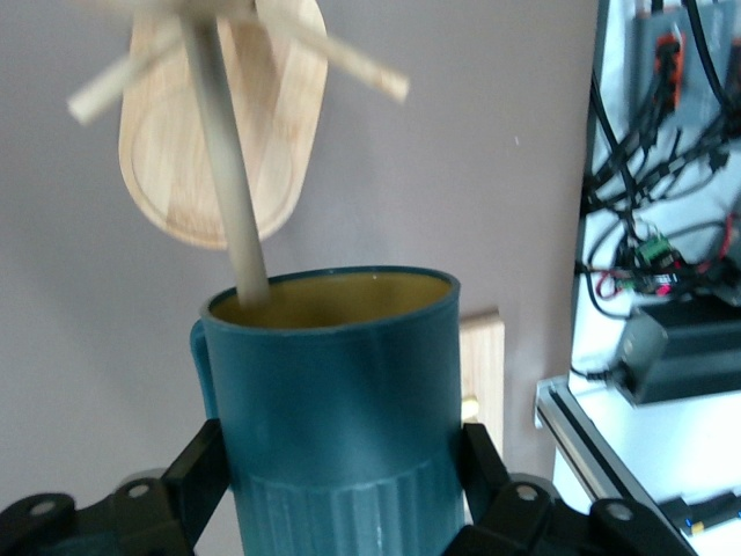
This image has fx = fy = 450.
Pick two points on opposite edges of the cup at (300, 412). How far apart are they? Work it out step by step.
Physical size ≈ 8.2 cm
Edges: (207, 414), (460, 410)
Apparent size = sqrt((460 - 207)^2 + (414 - 410)^2) = 253 px
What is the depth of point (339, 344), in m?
0.105
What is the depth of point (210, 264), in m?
0.397
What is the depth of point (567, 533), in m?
0.102
